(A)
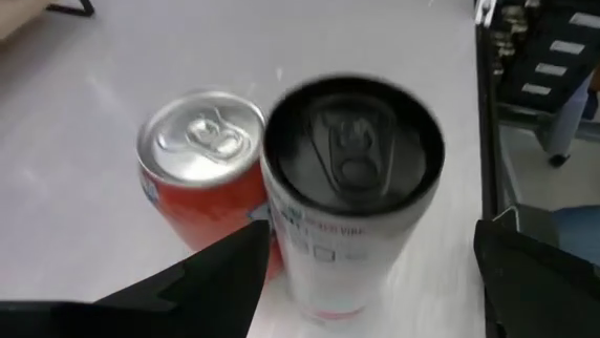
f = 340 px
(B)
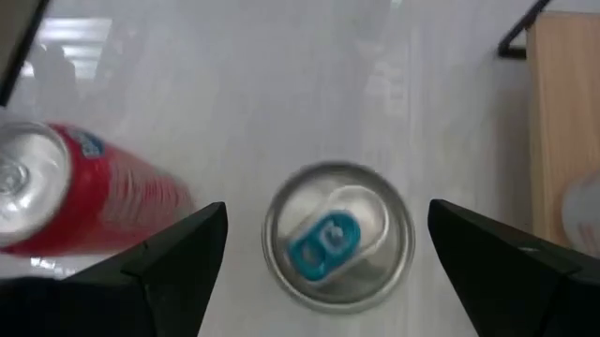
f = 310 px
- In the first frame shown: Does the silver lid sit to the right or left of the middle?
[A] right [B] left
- [B] left
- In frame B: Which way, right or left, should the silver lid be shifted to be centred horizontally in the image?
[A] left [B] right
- [B] right
